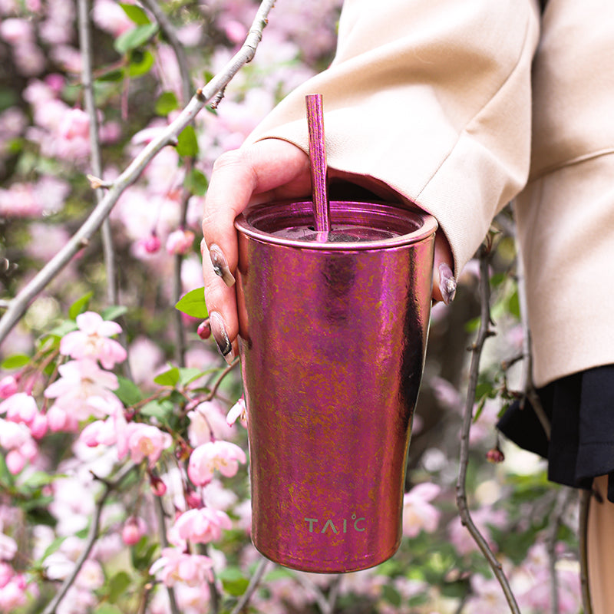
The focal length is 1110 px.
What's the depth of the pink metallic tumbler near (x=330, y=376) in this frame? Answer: About 0.478 meters.
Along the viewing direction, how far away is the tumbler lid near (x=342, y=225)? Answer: About 0.521 meters.
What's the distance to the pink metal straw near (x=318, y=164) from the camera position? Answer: About 0.511 meters.
